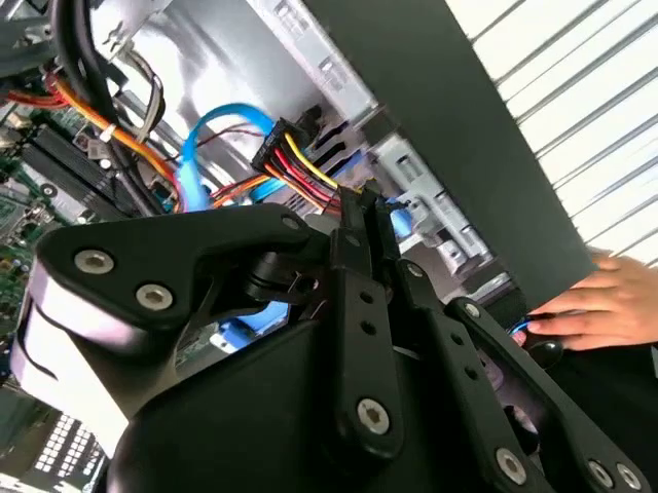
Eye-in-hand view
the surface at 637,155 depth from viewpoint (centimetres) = 36
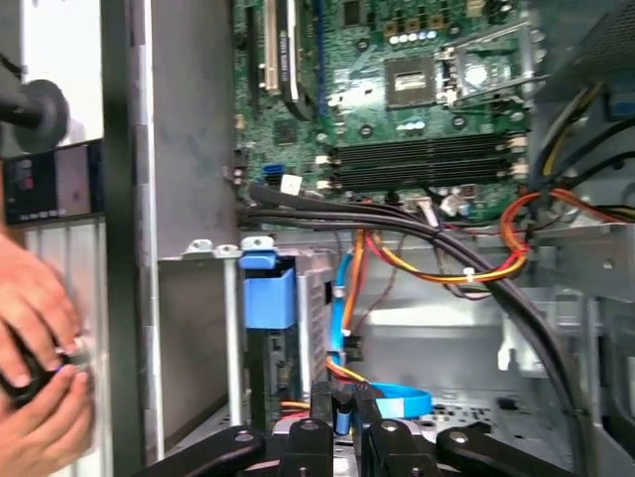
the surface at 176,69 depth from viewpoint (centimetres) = 28
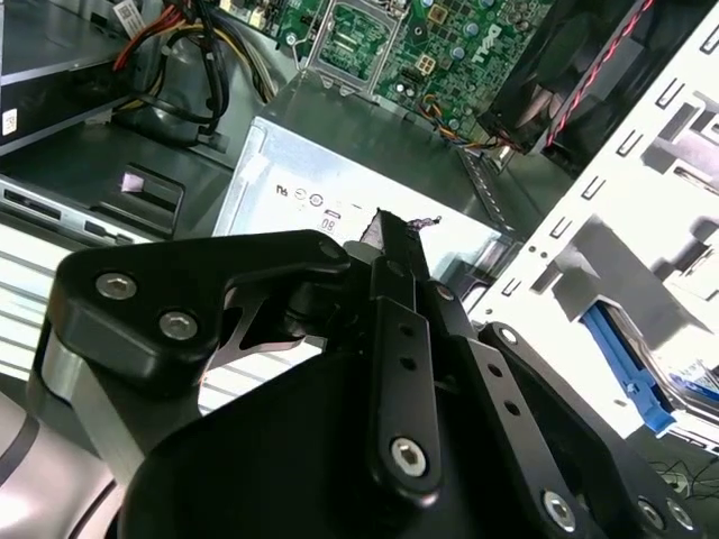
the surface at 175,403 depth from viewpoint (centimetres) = 7
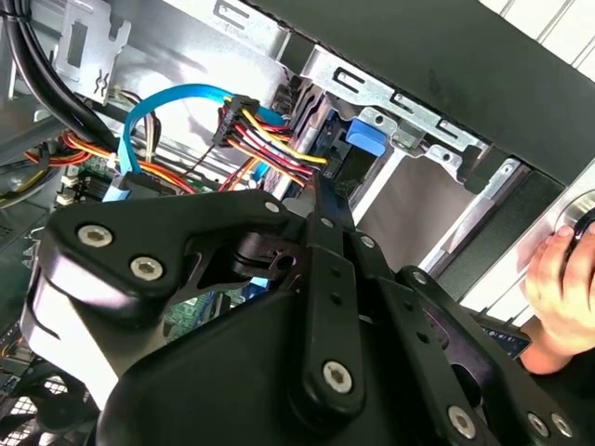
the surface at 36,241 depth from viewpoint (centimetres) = 32
